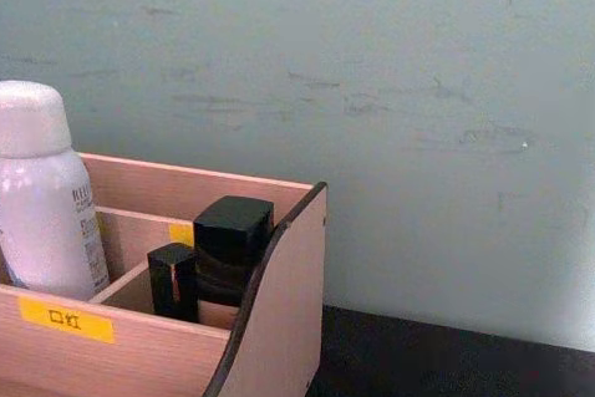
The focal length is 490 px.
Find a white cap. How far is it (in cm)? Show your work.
Pixel: (18, 115)
Endpoints: (11, 81), (28, 157)
Apparent span = sqrt((28 - 11)^2 + (157 - 81)^2) = 78 px
Real span: about 3.3 cm
Distance = focal length * real span / apparent span = 490 * 3.3 / 78 = 20.7 cm
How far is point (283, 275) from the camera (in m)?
0.24
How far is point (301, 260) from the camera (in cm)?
27.0
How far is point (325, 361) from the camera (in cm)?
36.0
